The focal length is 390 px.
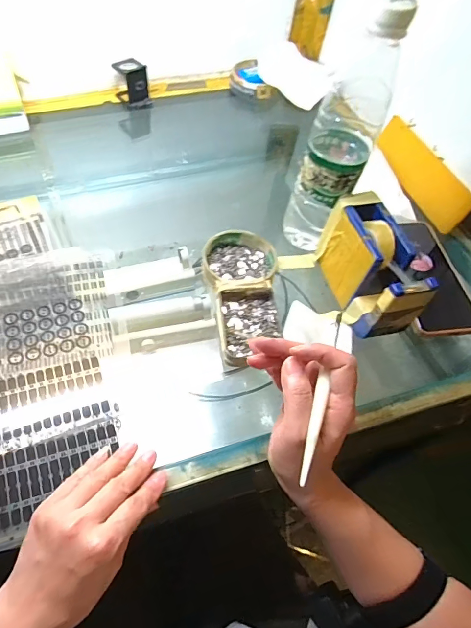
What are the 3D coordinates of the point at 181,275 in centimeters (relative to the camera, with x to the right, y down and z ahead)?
(-9.0, -5.8, 63.7)

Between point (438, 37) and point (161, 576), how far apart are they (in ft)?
2.40

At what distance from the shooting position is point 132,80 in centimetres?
63.6

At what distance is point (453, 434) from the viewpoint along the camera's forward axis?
0.52 metres

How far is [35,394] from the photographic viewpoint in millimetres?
341

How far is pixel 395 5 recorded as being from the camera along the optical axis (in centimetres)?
33.7

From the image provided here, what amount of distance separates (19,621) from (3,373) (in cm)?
21.2

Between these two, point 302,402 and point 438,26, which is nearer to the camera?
point 302,402

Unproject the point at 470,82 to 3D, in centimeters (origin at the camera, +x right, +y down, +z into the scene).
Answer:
(26.8, -26.2, 52.7)

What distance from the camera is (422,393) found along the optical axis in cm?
40.7

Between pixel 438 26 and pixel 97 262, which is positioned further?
pixel 438 26

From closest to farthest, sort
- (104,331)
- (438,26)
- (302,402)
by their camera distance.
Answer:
(302,402), (104,331), (438,26)

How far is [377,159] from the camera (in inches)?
24.49

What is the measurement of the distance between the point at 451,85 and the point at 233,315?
402 millimetres

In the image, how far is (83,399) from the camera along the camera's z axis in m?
0.34

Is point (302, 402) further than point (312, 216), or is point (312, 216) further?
point (312, 216)

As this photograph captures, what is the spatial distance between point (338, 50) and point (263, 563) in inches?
29.95

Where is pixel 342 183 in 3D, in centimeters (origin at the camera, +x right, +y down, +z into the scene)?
(10.5, -12.7, 42.8)

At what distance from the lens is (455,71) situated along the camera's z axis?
54.3 centimetres

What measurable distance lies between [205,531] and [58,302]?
0.32 metres

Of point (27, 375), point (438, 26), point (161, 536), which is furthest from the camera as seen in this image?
point (438, 26)

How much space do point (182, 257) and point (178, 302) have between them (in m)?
0.10

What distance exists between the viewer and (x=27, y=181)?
736mm
